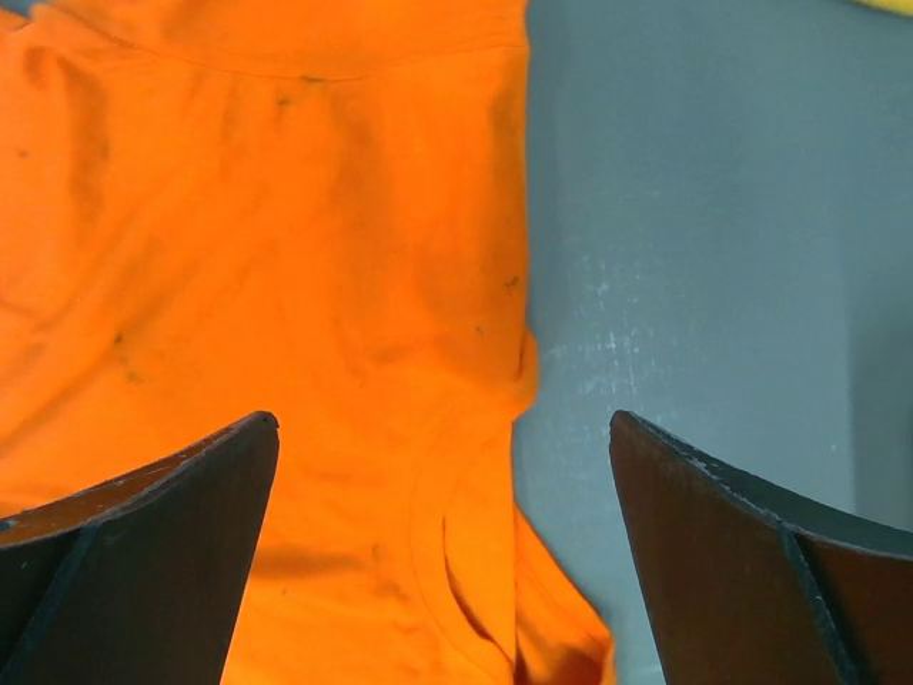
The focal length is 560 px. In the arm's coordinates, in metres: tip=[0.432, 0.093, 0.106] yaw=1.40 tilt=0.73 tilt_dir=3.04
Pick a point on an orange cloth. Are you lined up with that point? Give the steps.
Orange cloth: at (261, 199)
Going straight down, the gripper lands at: (455, 369)
Error right in the image: about -0.075 m
Error up in the image: about 0.066 m
Image right, in the arm's axes = (cos(yaw), sin(yaw)) = (cos(1.40), sin(1.40)) = (0.170, 0.985)
Image up, in the arm's axes = (-sin(yaw), cos(yaw)) = (-0.985, 0.170)
Move = error right * image right + error up * image up = -0.075 * (0.170, 0.985) + 0.066 * (-0.985, 0.170) = (-0.078, -0.063) m
Target = tip + move = (0.432, 0.093) + (-0.078, -0.063) = (0.354, 0.030) m
Length of the move = sqrt((-0.078)^2 + (-0.063)^2) = 0.100 m
Lined up (within 0.02 m)? 0.100 >= 0.02, so no
